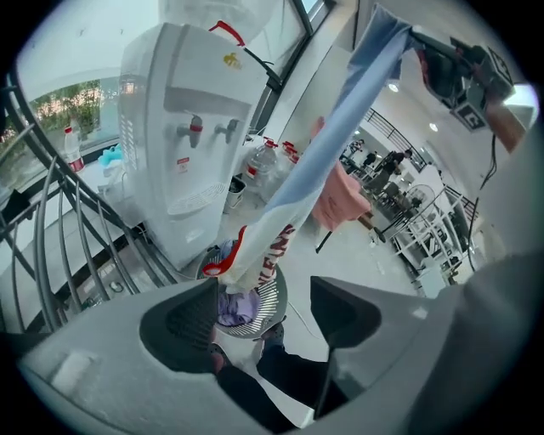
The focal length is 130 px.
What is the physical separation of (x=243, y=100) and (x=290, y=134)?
1413 mm

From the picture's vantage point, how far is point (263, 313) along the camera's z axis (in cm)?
46.8

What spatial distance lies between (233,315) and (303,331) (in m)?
0.468

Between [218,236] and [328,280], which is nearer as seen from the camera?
[328,280]

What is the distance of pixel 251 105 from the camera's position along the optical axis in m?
0.285

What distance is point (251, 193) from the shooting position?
1.263 m

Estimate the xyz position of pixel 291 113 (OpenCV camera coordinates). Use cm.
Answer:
(28.6, -122.1, 128.5)

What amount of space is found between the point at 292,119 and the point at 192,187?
1.544 m

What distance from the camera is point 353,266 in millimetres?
1184

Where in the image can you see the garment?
[340, 144]

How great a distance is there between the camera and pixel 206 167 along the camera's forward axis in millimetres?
352

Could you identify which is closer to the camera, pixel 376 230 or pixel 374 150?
pixel 376 230

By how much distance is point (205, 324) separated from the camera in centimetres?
6.0

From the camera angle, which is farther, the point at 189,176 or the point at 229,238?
the point at 229,238

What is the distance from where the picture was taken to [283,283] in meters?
0.467

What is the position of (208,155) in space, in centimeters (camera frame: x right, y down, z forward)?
(-16.9, -17.2, 32.8)

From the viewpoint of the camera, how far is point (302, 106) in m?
1.203

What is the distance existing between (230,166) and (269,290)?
0.544 m

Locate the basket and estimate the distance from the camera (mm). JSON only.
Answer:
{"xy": [268, 302], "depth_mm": 501}
